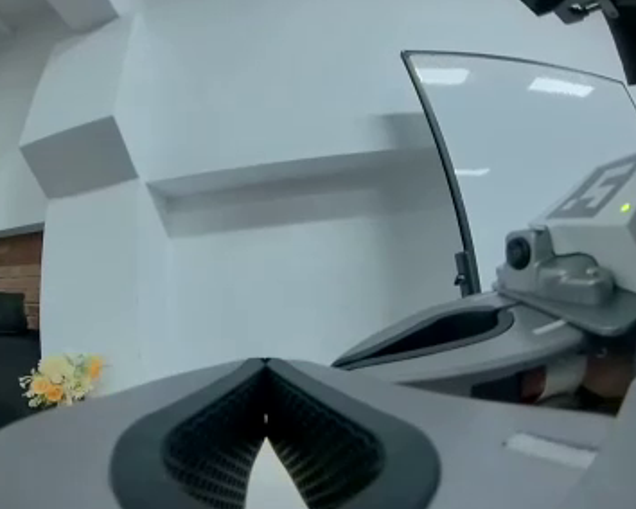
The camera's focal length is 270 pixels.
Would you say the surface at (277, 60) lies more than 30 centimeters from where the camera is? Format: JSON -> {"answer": true}
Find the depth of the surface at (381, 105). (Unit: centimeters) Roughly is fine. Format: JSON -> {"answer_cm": 82}
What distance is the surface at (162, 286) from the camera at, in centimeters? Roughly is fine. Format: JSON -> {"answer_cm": 78}
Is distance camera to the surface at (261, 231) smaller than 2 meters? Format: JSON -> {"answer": true}
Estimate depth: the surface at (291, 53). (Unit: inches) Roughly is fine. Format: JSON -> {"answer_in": 33}
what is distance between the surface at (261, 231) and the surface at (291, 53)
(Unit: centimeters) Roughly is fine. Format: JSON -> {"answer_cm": 66}
